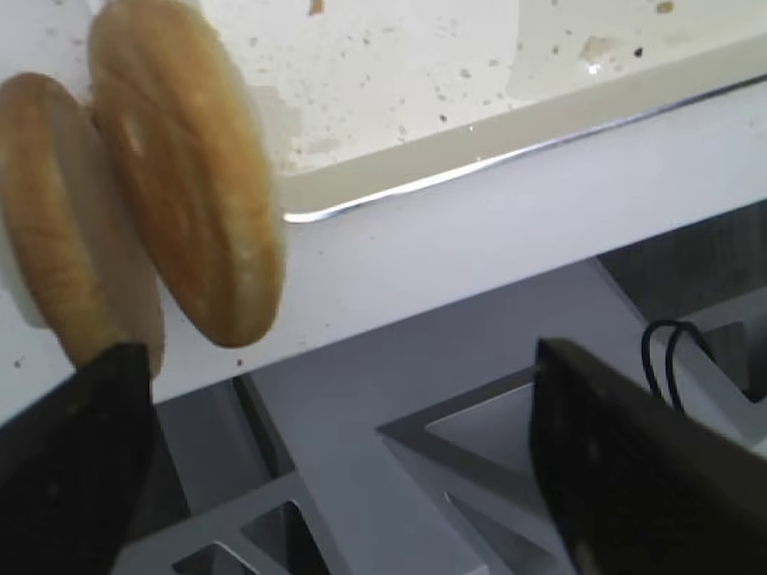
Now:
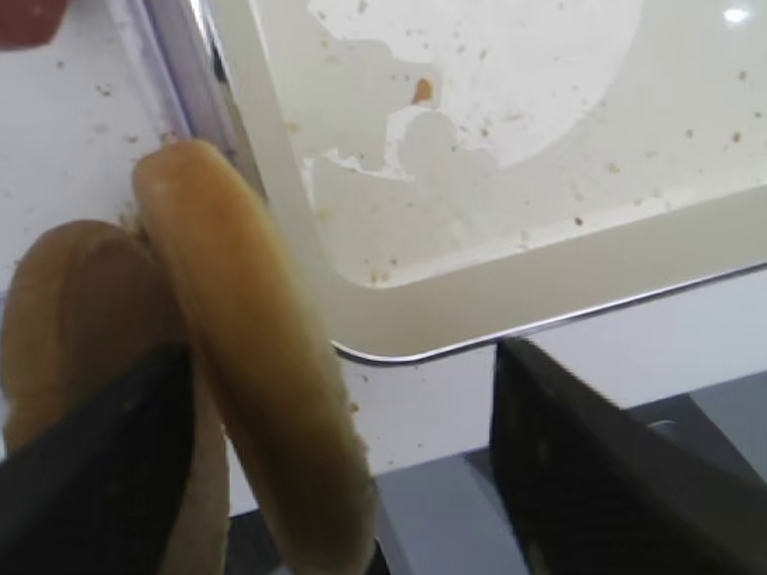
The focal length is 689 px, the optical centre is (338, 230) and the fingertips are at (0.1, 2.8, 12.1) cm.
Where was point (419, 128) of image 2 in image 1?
[314, 37]
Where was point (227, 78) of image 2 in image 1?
out of view
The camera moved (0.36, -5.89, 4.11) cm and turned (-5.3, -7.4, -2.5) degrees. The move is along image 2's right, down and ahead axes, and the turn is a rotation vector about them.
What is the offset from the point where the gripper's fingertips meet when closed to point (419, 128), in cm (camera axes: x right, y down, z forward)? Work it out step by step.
Match in image 1: (314, 37)
Lens distortion: small
With the camera's turn undone = (314, 37) rotated by (5.3, 7.4, 2.5) degrees = (414, -34)
Shift in y = -34 - 128 = -162 px
Pixels from centre = -34 - 230 = -264 px
Depth = (focal length * move down - pixels from centre * move ahead) / shift = (689 * (-5.89) - (-264) * 4.11) / (-162) = (-4058.21 - (-1085.04)) / (-162) = -2973.17 / (-162) = 18.4 cm
Right of the camera = (x - centre x) * depth / focal length = (419 - 338) * 18.4 / 689 = 2.2 cm
Down from the camera = (y - centre y) * depth / focal length = (128 - 230) * 18.4 / 689 = -2.7 cm
From the fingertips = (right, down, depth) - fingertips = (2.2, -2.7, 18.4) - (0.1, 2.8, 12.1) = (2.1, -5.5, 6.3) cm
Between the fingers? no
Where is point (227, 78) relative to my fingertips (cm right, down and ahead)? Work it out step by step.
Match in image 1: out of view, so can't triangulate
Depth: about 15.1 cm
Right of the camera = (x - centre x) * depth / focal length = (227 - 338) * 15.1 / 689 = -2.4 cm
Down from the camera = (y - centre y) * depth / focal length = (78 - 230) * 15.1 / 689 = -3.3 cm
From the fingertips = (right, down, depth) - fingertips = (-2.4, -3.3, 15.1) - (0.1, 2.8, 12.1) = (-2.5, -6.1, 3.0) cm
Between the fingers? no
